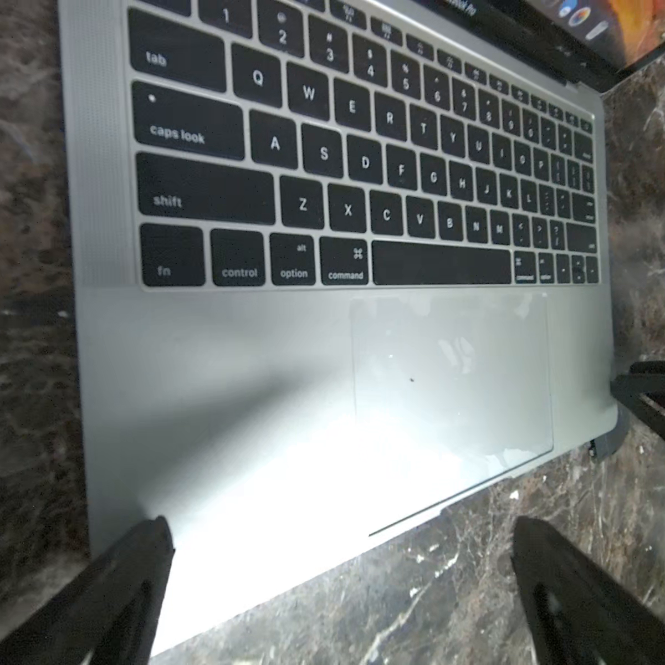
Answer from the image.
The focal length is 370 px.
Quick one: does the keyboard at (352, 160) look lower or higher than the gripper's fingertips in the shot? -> higher
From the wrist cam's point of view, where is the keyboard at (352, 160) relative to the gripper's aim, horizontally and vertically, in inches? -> right by 0.2 / up by 3.0
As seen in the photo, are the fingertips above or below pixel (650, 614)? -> above
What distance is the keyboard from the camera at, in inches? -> 5.7
